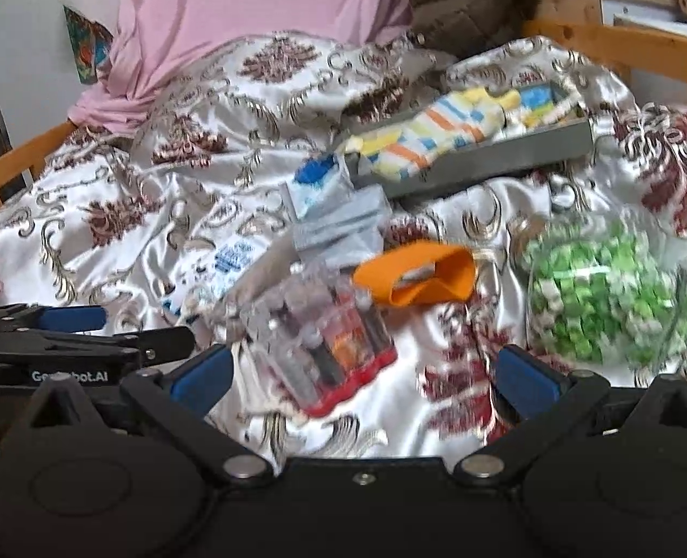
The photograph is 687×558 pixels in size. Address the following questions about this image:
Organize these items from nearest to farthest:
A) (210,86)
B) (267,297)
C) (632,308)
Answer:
1. (632,308)
2. (267,297)
3. (210,86)

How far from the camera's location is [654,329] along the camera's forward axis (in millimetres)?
182

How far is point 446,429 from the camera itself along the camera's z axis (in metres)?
0.219

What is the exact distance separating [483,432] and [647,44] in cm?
50.7

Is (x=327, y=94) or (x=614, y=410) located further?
(x=327, y=94)

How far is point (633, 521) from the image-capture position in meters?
0.037

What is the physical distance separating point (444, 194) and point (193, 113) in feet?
1.792

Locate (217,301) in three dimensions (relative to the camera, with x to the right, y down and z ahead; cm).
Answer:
(-11.0, 2.0, 34.0)

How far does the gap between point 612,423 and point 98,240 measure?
599 millimetres

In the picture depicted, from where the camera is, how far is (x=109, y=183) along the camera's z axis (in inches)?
24.68

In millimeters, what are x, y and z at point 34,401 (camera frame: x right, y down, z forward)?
(-71, 28, 69)

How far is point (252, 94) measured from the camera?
695 millimetres

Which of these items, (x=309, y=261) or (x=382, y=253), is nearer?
(x=382, y=253)

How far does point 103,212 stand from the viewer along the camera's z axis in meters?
0.553

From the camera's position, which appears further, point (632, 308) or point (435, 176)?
point (435, 176)

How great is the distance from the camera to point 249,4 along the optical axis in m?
0.970

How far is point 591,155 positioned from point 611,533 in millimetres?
413

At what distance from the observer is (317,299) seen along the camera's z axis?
27.6 cm

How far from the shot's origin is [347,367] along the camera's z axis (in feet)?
0.837

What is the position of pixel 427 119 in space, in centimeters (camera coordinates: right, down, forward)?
(9.1, -17.6, 41.4)

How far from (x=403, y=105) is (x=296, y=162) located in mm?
243

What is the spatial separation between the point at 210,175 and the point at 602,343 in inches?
24.88

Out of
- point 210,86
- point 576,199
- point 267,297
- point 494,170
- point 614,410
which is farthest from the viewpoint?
point 210,86
